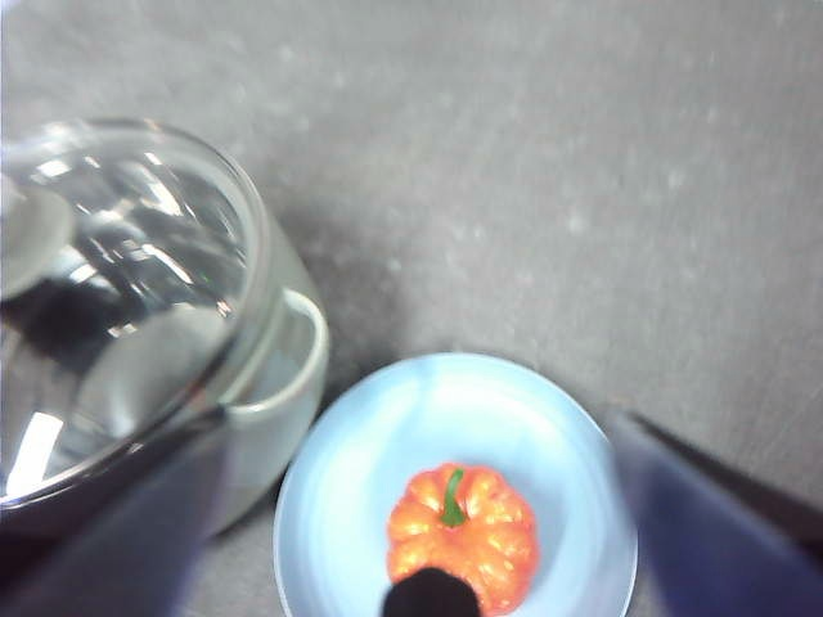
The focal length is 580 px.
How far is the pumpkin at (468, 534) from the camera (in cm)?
28.8
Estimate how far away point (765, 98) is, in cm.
49.6
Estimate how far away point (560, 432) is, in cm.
35.6
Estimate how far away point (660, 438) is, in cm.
11.1
